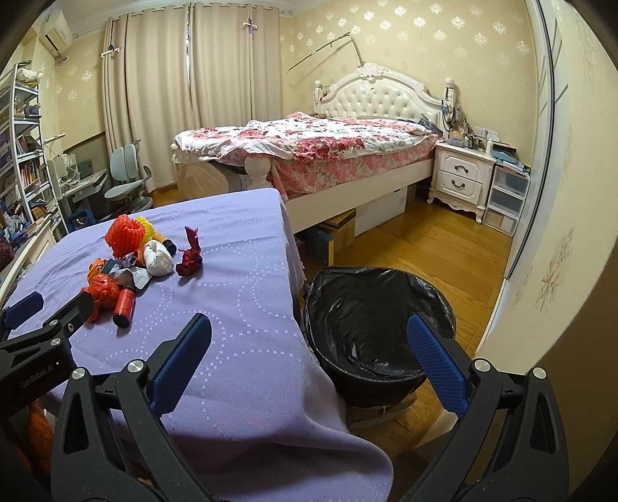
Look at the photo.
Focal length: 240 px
The black-lined trash bin @ (x=371, y=309) sits 0.48 m from the camera.
Pixel (x=335, y=214) sits 1.21 m from the camera.
Pixel (x=222, y=84) sits 2.41 m from the camera.
Pixel (x=173, y=126) sits 2.28 m from the camera.
Pixel (x=415, y=153) sits 1.48 m from the camera.
